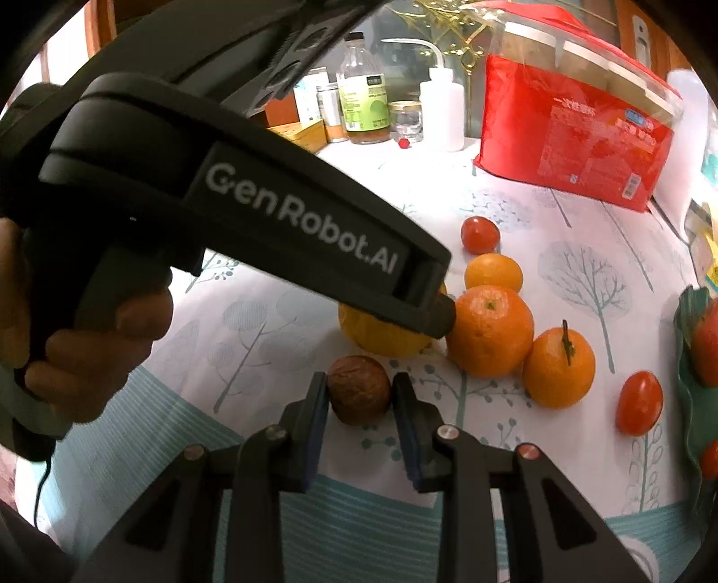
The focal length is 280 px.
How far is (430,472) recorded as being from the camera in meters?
0.065

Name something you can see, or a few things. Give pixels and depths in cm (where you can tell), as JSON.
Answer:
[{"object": "small yellow-orange citrus", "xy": [494, 271], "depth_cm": 13.9}, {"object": "red package", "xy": [570, 139]}, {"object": "small brown round fruit", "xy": [358, 395], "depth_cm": 10.5}]

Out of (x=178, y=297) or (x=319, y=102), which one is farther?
(x=319, y=102)

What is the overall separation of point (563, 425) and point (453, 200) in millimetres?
214

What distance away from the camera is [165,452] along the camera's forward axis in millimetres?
117

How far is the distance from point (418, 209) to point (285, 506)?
0.796ft

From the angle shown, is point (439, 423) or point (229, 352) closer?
point (439, 423)

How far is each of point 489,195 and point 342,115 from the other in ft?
0.961

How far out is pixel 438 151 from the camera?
0.336 m

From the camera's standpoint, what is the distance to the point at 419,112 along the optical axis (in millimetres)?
330

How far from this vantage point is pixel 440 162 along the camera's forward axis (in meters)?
0.307

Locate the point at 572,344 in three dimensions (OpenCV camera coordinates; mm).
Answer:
(95, 16, 95)

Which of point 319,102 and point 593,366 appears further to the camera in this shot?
point 319,102

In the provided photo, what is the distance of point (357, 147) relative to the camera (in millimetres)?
379

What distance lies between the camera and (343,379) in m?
0.108

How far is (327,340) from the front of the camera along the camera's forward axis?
15.7 cm

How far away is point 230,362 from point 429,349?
0.390 feet

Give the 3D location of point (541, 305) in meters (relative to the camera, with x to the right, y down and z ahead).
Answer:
(0.118, -0.002, 0.151)
